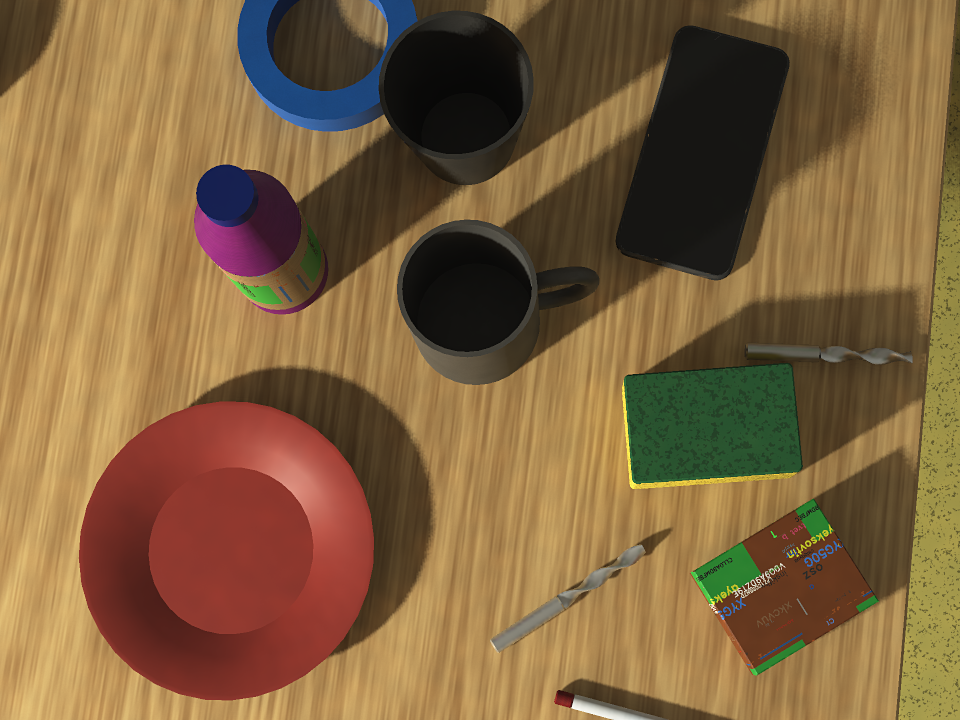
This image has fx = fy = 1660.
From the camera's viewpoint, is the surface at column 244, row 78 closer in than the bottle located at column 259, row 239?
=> no
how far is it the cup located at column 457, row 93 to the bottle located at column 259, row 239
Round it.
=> approx. 21 cm
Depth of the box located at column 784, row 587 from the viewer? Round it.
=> approx. 96 cm
